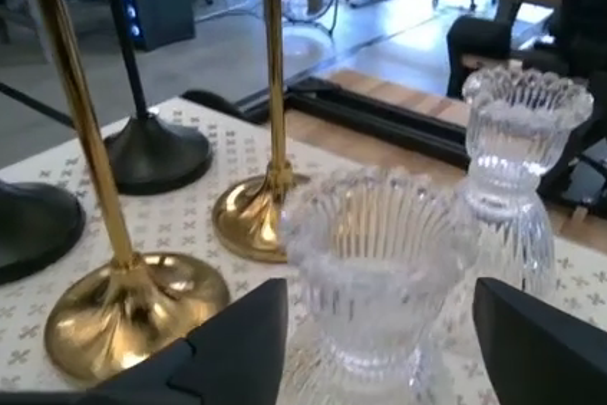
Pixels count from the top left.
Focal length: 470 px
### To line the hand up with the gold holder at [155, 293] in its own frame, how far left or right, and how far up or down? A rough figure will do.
left: 8 cm, down: 3 cm

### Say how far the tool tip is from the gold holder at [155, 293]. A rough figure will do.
approximately 10 cm

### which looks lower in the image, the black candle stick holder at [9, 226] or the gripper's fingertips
the gripper's fingertips

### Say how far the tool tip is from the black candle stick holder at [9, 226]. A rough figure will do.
approximately 19 cm

